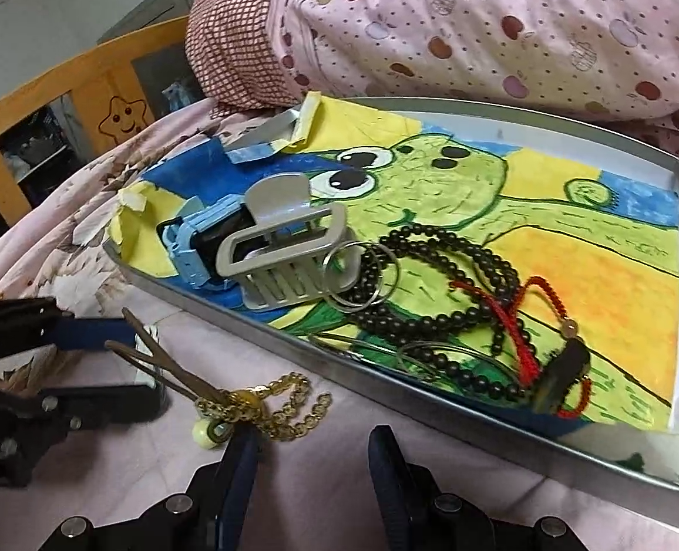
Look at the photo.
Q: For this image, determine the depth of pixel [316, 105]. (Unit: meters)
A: ~0.310 m
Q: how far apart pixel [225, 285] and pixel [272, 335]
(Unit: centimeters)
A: ~7.2 cm
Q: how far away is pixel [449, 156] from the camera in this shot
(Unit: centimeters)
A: ~25.9 cm
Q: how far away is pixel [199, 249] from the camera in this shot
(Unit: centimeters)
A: ~16.7 cm
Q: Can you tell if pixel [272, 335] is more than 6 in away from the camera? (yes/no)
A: no
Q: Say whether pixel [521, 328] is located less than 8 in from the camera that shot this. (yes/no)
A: yes
